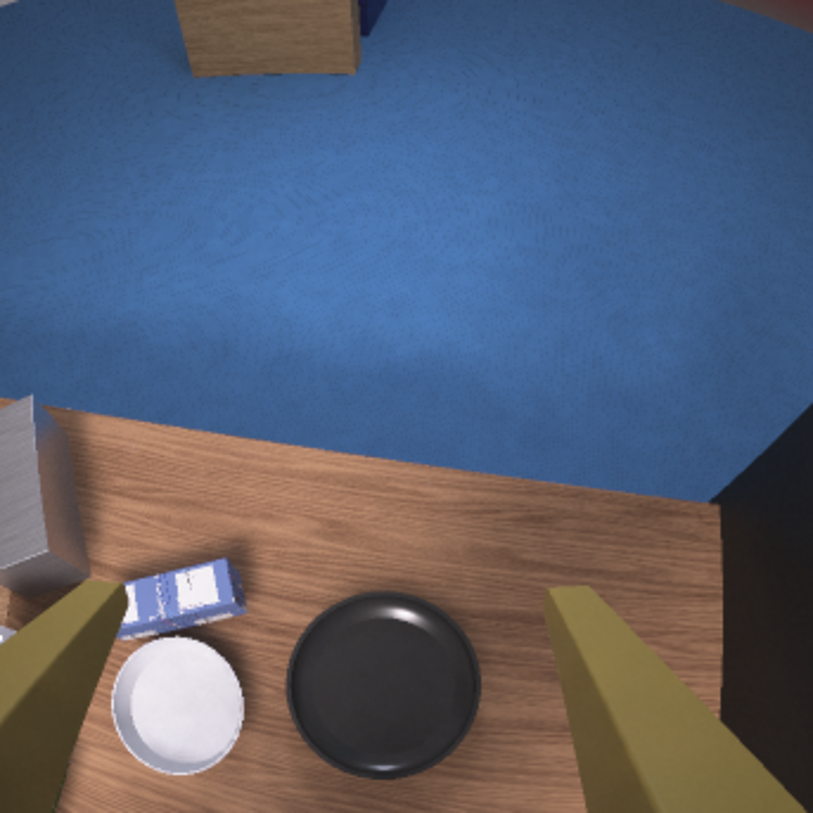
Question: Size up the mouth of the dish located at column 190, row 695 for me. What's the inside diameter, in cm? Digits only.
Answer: 10.2

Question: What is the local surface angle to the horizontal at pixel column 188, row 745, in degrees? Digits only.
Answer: 0

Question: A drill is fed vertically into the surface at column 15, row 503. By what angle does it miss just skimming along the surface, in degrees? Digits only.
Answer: 90

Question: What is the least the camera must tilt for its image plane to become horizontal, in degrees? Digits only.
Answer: 31

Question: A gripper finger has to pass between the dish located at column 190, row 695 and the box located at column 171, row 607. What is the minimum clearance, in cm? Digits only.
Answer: 1.0

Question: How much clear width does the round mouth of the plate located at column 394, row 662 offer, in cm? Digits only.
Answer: 13.3

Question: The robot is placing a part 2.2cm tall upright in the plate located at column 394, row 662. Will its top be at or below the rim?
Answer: Nope.

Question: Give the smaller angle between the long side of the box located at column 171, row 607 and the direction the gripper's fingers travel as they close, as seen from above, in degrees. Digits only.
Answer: 16

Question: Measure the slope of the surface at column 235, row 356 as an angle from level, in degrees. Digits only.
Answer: 0

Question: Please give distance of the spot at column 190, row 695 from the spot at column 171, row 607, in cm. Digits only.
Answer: 7.2

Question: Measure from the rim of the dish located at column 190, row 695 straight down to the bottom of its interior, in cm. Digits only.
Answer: 1.8

